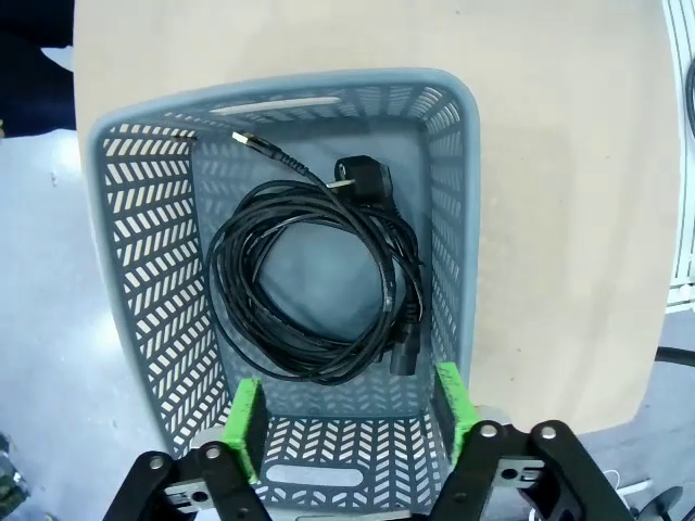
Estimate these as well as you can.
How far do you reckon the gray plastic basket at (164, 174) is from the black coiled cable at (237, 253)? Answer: 3.5 in.
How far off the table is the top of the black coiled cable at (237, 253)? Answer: 1.5 in.
